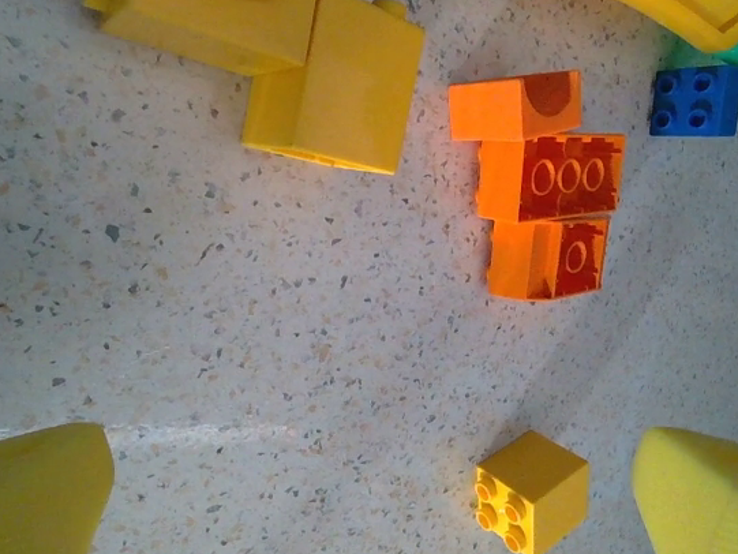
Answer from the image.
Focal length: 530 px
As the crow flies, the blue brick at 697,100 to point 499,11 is 0.120 metres.
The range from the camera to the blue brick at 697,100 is 0.244 metres.
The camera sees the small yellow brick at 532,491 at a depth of 0.226 metres.
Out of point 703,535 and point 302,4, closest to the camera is point 703,535.
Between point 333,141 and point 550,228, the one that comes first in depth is point 333,141.
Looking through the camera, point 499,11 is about 0.189 metres away.
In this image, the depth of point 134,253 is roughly 0.136 metres.
